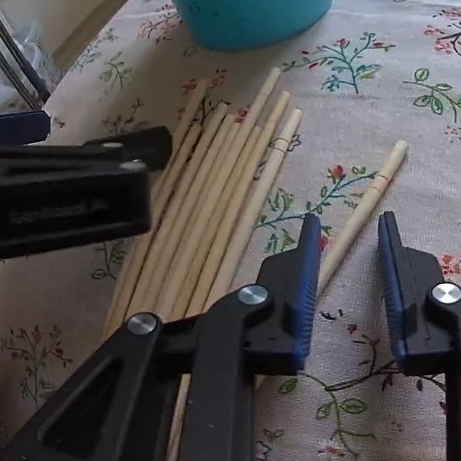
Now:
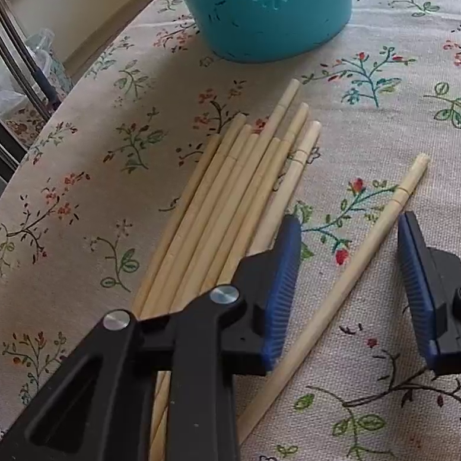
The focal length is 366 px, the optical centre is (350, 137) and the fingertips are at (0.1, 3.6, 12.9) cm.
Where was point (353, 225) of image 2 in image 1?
[333, 212]
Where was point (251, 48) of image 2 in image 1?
[233, 37]
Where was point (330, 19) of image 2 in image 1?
[311, 6]
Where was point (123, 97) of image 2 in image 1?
[108, 90]
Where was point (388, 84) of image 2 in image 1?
[369, 71]
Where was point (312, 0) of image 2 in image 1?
out of view
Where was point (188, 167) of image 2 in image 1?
[172, 158]
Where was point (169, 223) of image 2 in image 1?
[154, 214]
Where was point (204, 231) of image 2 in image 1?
[189, 222]
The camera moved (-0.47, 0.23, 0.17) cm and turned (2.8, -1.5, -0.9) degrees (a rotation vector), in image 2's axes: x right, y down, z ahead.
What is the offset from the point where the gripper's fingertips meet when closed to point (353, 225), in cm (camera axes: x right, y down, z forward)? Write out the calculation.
Same point in image 1: (333, 212)
Lens distortion: small
With the camera's turn undone = (333, 212) rotated by (-2.8, 1.5, 0.9) degrees = (341, 231)
Disparity in x = 341 − 353 = -12 px
Pixels from centre = 341 − 350 = -9 px
Depth = (focal length × move right − pixels from centre × move ahead) / disparity = (366 × (-0.47) − (-9) × 0.17) / (-12) = (-172.02 − (-1.53)) / (-12) = -170.49 / (-12) = 14.2 cm
Right of the camera = (x − centre x) × depth / focal length = (353 − 350) × 14.2 / 366 = 0.1 cm
Down from the camera = (y − centre y) × depth / focal length = (225 − 137) × 14.2 / 366 = 3.4 cm
Offset = (right, down, depth) − fingertips = (0.1, 3.4, 14.2) − (0.1, 3.6, 12.9) = (0.0, -0.2, 1.3) cm
Between the fingers? maybe
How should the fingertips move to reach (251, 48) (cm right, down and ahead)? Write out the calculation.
Same point in image 1: (233, 37)
Lens distortion: too large to triangulate
Depth by eye ≈ 19.3 cm
Right of the camera ≈ -5.4 cm
Down from the camera ≈ -4.9 cm
Offset = (right, down, depth) − fingertips = (-5.4, -4.9, 19.3) − (0.1, 3.6, 12.9) = (-5.5, -8.5, 6.4) cm
Between the fingers? no
